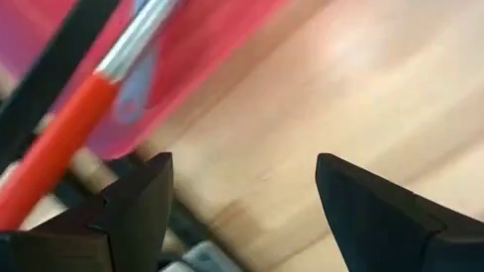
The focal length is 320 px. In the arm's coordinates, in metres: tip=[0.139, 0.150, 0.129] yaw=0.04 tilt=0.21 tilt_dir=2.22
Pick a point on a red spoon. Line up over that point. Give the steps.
Red spoon: at (86, 118)
Where the gripper would land: (252, 105)
Offset right in the picture ≈ -0.087 m
Offset up in the picture ≈ 0.004 m
Picture right, in the arm's axes = (cos(yaw), sin(yaw)) = (cos(0.04), sin(0.04)) = (0.999, 0.040)
Picture up, in the arm's axes = (-sin(yaw), cos(yaw)) = (-0.040, 0.999)
Move = offset right · picture right + offset up · picture up = -0.087 · (0.999, 0.040) + 0.004 · (-0.040, 0.999) = (-0.087, 0.001) m
Target = tip + move = (0.139, 0.150) + (-0.087, 0.001) = (0.052, 0.151) m
Distance to move = √((-0.087)² + 0.001²) = 0.087 m
Already lined up (within 0.02 m)? 0.087 ≥ 0.02, so no
